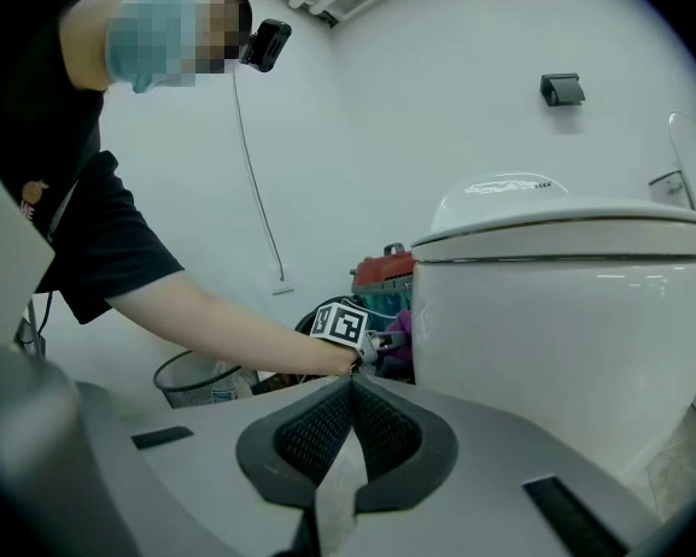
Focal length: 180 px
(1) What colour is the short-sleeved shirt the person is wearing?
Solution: The shirt is black.
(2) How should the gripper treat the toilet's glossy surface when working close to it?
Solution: Keep the jaws clear of it or touch it only lightly, so the surface isn't scratched or chipped.
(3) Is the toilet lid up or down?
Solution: The toilet lid is down.
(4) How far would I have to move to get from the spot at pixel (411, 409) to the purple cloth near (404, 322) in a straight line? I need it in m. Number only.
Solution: 0.334
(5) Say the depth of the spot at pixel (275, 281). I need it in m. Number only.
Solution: 0.637
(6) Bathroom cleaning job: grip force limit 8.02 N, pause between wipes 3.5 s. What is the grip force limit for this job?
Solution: 8.02 N
